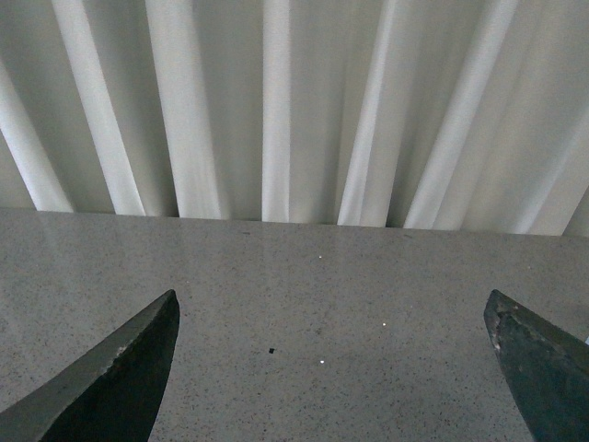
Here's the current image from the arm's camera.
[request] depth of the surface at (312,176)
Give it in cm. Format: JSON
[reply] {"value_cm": 62.2}
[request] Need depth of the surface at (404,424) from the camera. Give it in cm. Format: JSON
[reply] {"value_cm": 35.0}
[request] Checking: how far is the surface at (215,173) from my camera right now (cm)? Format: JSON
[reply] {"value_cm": 61.0}
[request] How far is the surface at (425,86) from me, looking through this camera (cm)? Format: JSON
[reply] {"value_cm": 54.0}
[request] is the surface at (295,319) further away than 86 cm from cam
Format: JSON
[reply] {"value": false}
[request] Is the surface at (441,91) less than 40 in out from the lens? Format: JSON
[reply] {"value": true}
